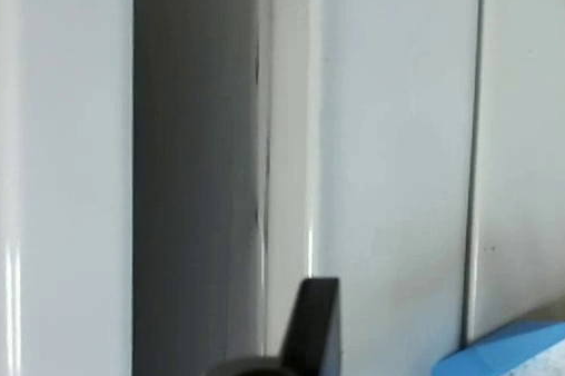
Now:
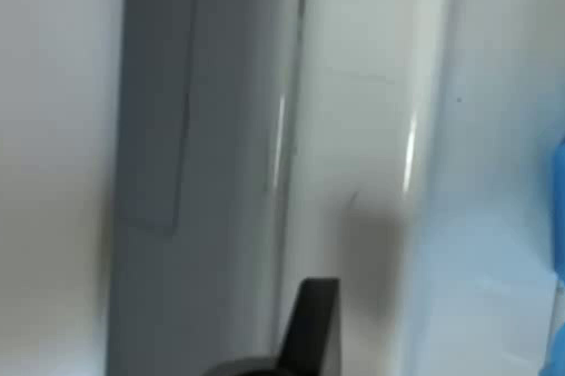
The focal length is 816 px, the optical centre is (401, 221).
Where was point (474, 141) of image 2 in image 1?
[361, 372]
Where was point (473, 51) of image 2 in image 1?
[352, 324]
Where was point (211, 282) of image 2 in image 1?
out of view
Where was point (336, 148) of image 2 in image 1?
out of view
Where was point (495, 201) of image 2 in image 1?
out of view
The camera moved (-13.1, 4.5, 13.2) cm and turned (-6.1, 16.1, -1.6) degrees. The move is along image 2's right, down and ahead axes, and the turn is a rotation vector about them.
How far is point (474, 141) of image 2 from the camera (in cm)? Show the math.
Match in image 1: (361, 372)
Lens distortion: small
Without the rotation = (361, 372) rotated by (6.1, -16.1, 1.6) degrees = (120, 284)
Shift in x = 120 - 474 = -354 px
Pixels from centre = 120 - 401 = -281 px
Depth = (focal length · move right - pixels from centre · move ahead) / shift = (816 · (-13.1) - (-281) · 13.2) / (-354) = (-10689.6 - (-3709.2)) / (-354) = -6980.4 / (-354) = 19.7 cm
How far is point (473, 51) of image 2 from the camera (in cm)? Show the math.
Match in image 1: (352, 324)
Lens distortion: small
Without the rotation = (352, 324) rotated by (6.1, -16.1, 1.6) degrees = (111, 235)
Shift in x = 111 - 473 = -362 px
Pixels from centre = 111 - 401 = -290 px
Depth = (focal length · move right - pixels from centre · move ahead) / shift = (816 · (-13.1) - (-290) · 13.2) / (-362) = (-10689.6 - (-3828)) / (-362) = -6861.6 / (-362) = 19.0 cm
